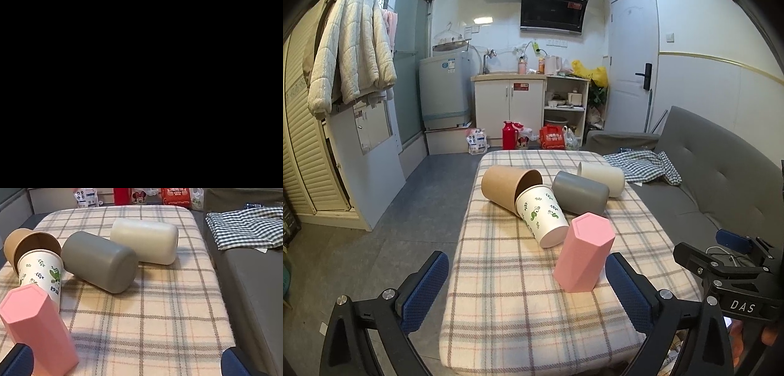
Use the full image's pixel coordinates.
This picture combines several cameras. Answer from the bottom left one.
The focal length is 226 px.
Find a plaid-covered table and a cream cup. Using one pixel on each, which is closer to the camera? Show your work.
Plaid-covered table: pixel (150, 364), depth ~ 23.8 cm
Cream cup: pixel (144, 239), depth ~ 34.1 cm
Compare the depths: 23.8 < 34.1
Closer: plaid-covered table
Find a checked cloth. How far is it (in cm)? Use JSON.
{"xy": [263, 228], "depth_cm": 80.1}
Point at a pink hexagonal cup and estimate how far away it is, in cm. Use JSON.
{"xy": [37, 333], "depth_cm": 18.7}
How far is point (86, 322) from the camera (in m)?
0.291
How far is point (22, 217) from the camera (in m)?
1.845
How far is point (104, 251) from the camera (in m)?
0.301
